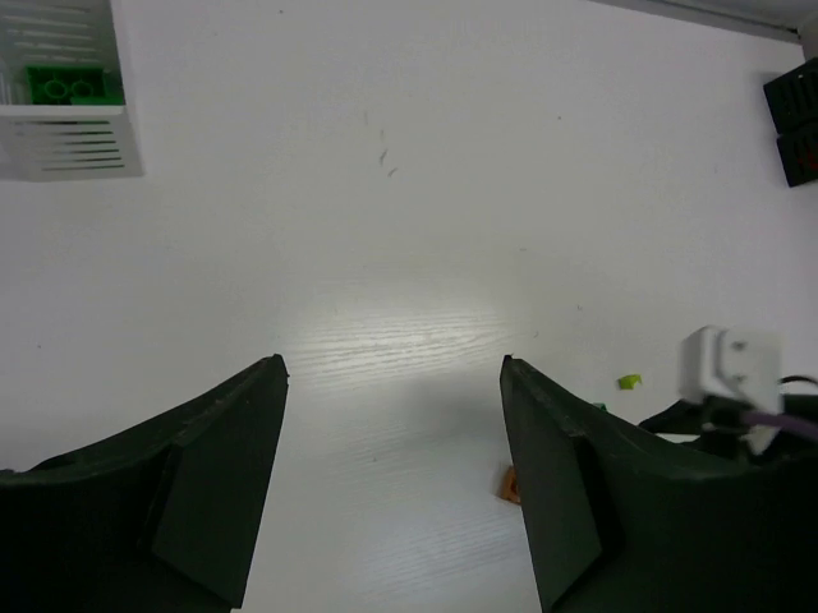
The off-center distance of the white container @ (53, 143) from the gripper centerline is 21.8 centimetres to the left.
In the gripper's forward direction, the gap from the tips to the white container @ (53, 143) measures 19.9 centimetres.
